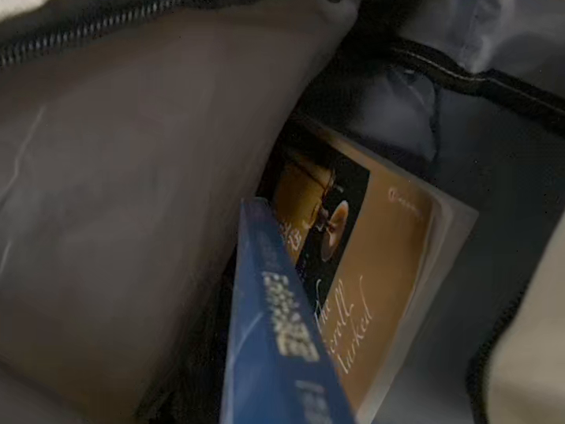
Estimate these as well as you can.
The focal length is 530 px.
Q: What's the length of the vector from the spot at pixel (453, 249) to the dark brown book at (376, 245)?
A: 0.043 meters
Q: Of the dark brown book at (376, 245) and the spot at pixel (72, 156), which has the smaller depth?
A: the spot at pixel (72, 156)
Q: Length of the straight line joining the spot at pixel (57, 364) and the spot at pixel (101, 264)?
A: 0.044 meters
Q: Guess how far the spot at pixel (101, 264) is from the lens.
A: 0.205 meters
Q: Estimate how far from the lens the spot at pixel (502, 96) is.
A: 0.277 meters
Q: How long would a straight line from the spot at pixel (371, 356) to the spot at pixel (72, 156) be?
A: 0.181 meters
